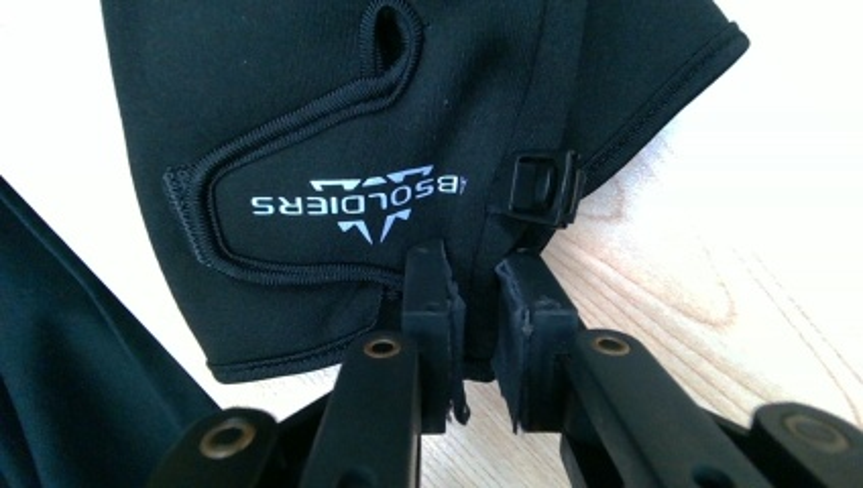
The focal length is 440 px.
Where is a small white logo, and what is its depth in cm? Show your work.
Pixel: (349, 198)
Endpoints: (357, 180), (364, 238)
Size in pixels = √((364 − 357)² + (238 − 180)²) = 58 px
Real size ≈ 1.1 cm
Depth = focal length × real size / size in pixels = 440 × 1.1 / 58 = 8.3 cm
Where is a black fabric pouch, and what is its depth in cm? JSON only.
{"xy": [355, 129], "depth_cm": 7.4}
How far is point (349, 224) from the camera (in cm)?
8.0
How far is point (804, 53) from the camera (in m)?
0.10
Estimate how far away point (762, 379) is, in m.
0.10
